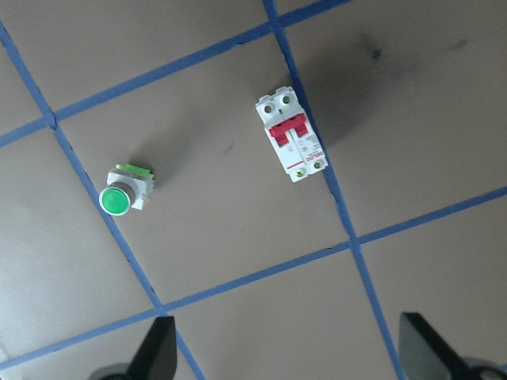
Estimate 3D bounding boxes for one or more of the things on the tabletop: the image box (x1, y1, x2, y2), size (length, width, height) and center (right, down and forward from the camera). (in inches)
- white circuit breaker: [255, 87, 328, 182]; [3.1, 1.4, 2.7]; [1.3, -2.0, 13.1] in

